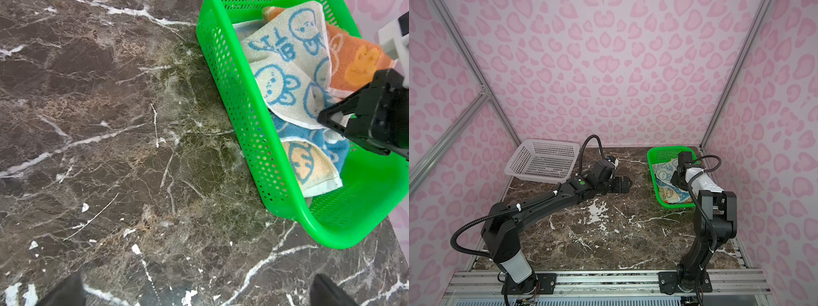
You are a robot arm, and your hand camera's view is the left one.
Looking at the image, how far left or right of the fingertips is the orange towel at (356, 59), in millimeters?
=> 250 to the right
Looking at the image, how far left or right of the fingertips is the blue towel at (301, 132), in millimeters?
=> 157 to the right
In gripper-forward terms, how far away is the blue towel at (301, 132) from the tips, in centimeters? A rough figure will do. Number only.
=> 25
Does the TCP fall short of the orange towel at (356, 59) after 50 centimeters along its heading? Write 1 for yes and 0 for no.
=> 0
